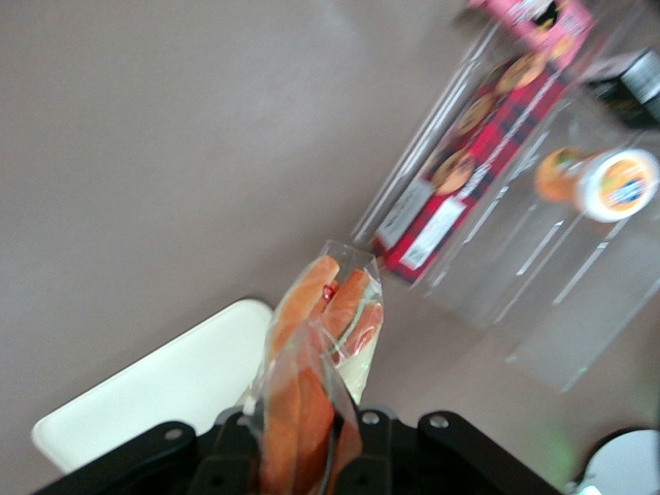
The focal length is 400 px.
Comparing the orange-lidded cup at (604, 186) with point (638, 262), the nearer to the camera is the orange-lidded cup at (604, 186).
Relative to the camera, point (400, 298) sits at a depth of fifty-two centimetres.
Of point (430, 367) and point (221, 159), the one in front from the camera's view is point (221, 159).
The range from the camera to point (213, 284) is fifty centimetres.
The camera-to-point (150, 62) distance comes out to forty-two centimetres.
